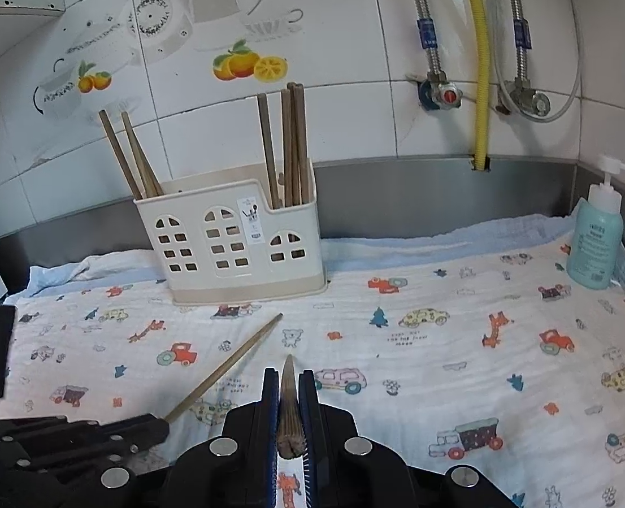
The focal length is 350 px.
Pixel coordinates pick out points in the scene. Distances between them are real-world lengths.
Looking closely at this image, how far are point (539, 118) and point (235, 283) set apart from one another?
461mm

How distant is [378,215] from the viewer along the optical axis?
1.591ft

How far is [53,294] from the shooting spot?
483 mm

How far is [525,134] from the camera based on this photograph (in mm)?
437

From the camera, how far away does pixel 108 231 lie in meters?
0.51

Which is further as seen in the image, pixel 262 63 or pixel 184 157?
pixel 184 157

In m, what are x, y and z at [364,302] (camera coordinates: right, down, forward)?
(0.056, 0.051, 0.368)

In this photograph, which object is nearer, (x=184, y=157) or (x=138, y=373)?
(x=138, y=373)

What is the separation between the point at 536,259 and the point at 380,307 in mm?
243

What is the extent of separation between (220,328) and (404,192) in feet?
0.99

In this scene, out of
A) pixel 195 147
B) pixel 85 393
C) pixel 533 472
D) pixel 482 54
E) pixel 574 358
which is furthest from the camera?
pixel 195 147

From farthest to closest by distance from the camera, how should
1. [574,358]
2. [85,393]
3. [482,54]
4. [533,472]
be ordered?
1. [482,54]
2. [85,393]
3. [574,358]
4. [533,472]

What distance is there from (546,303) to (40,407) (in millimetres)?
564

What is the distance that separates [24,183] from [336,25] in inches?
23.86

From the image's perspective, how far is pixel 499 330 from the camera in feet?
0.98

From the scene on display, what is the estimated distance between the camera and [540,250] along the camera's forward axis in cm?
42.1

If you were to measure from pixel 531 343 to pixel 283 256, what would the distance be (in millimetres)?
269

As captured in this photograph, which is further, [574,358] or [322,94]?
[322,94]

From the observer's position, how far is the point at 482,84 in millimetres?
394

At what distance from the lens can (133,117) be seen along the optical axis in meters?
0.45

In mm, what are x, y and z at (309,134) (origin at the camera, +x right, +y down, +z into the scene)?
(-1, -165, 463)

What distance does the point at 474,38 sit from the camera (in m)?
0.38

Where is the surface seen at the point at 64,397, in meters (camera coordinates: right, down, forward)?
(-0.260, 0.145, 0.274)
